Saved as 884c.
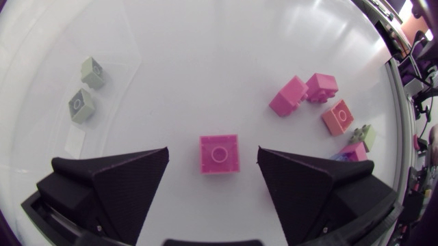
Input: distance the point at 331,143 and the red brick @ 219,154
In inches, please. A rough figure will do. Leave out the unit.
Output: 5
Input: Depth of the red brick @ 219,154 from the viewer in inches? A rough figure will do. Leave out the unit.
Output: 5
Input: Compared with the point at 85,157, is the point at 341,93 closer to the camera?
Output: No
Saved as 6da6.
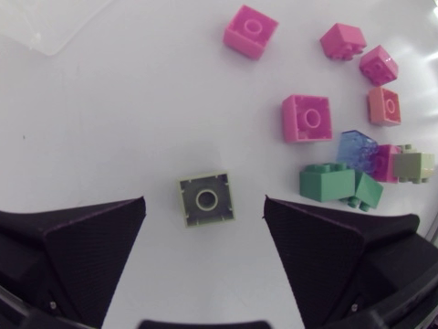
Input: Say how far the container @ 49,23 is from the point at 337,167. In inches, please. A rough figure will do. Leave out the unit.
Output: 12
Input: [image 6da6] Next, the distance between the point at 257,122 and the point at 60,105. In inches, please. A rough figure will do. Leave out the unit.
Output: 6
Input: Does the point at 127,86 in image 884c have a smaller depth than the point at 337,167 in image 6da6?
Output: No
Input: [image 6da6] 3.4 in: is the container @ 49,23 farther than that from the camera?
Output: Yes
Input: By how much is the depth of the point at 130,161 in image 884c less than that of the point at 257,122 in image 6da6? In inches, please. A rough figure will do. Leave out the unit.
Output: 3
